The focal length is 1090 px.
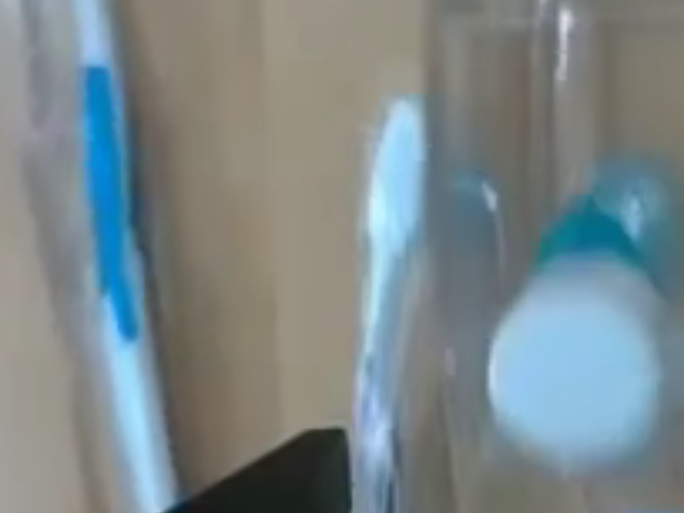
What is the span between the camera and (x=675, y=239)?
215 millimetres

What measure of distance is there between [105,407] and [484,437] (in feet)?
0.305

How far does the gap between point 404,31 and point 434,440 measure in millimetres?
91

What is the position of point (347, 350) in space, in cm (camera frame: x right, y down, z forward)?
(0.2, 2.1, 24.9)

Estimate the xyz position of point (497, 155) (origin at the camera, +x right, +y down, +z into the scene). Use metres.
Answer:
(0.033, -0.021, 0.224)

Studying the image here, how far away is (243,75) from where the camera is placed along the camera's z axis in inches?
9.41

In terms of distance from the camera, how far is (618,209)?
0.216 meters

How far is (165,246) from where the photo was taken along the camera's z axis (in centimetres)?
25.6

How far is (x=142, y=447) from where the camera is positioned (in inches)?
10.61

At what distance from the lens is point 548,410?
0.458ft

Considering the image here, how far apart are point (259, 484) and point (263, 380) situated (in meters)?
0.163

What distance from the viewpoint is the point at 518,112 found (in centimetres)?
22.1

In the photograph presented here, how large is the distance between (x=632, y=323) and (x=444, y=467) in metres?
0.121

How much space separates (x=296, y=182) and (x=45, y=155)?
0.059 meters

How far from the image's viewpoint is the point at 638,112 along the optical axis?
21.2 cm

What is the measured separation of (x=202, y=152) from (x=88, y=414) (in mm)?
74

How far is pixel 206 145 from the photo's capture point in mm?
246

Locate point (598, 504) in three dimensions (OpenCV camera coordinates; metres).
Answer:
(0.058, 0.056, 0.238)
